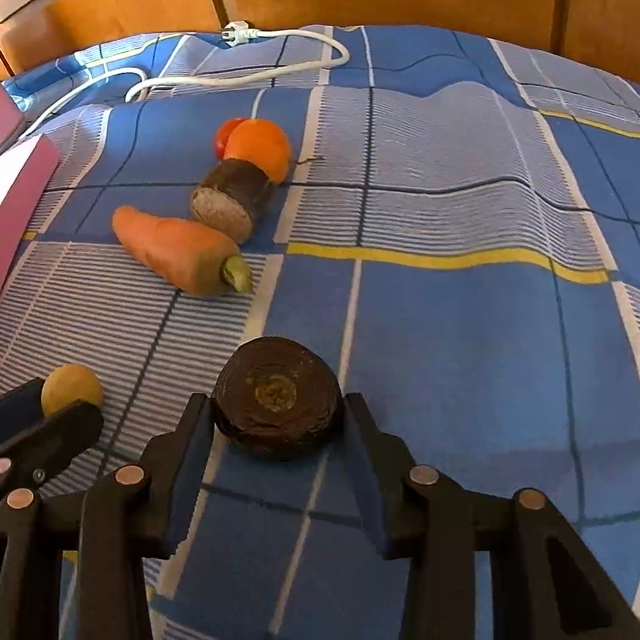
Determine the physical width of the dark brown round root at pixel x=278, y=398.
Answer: Roughly 39 millimeters.
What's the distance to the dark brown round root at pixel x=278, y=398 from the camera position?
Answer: Roughly 109 millimeters.
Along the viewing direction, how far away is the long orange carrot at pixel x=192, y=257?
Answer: Roughly 146 millimeters.
